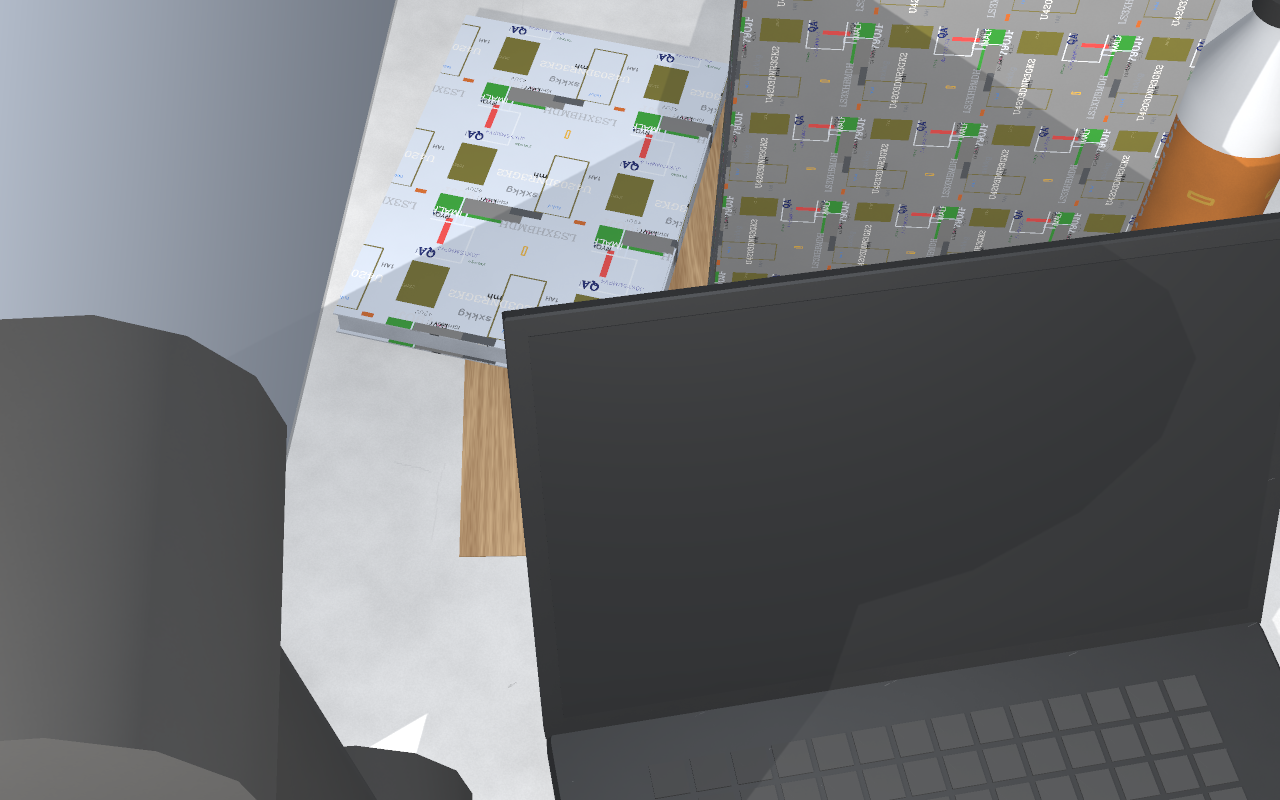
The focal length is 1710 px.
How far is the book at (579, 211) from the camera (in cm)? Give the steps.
Physical size ≈ 17.0 cm
Endpoints: (402, 159), (681, 242)
Size in pixels = √((681 − 402)² + (242 − 159)²) = 291 px
Depth = focal length × physical size ÷ size in pixels = 1710 × 17.0 ÷ 291 = 99.9 cm
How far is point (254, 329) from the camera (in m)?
1.534
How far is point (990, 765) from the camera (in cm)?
77.9
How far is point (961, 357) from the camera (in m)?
0.723
